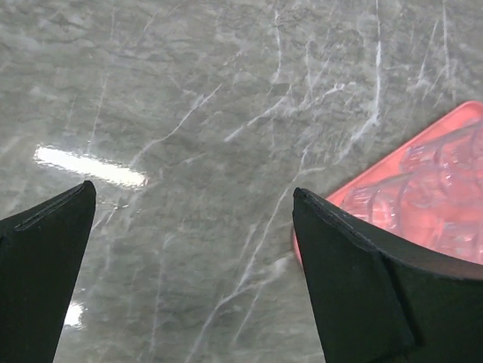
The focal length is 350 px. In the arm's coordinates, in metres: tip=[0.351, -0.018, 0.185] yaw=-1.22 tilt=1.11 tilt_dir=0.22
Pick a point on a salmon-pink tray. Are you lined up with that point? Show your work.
Salmon-pink tray: pixel (471, 111)
Going straight down, the gripper lands at: (153, 211)
Offset right in the picture: about 0.372 m
Offset up in the picture: about 0.125 m
Picture right, in the arm's axes = (cos(yaw), sin(yaw)) = (cos(-1.22), sin(-1.22)) = (0.344, -0.939)
Picture up, in the arm's axes = (-sin(yaw), cos(yaw)) = (0.939, 0.344)
Move = offset right * picture right + offset up * picture up = 0.372 * (0.344, -0.939) + 0.125 * (0.939, 0.344) = (0.245, -0.306) m
New position = tip + move = (0.351, -0.018) + (0.245, -0.306) = (0.596, -0.324) m
Length of the move = sqrt(0.245^2 + (-0.306)^2) = 0.392 m
Lined up (within 0.02 m)? 0.392 >= 0.02, so no
